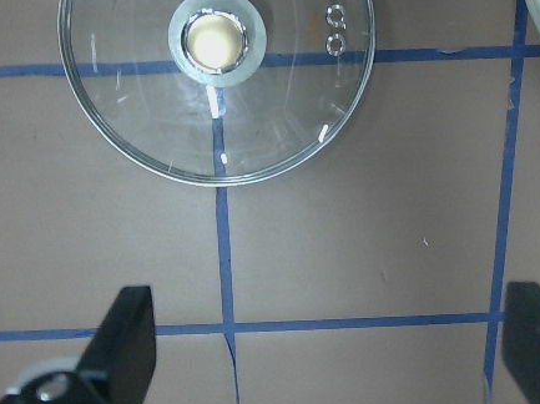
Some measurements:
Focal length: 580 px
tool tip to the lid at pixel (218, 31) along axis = 23.7 centimeters
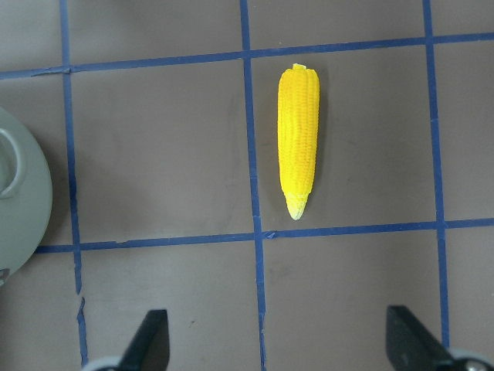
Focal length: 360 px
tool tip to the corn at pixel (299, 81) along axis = 27.5 centimeters
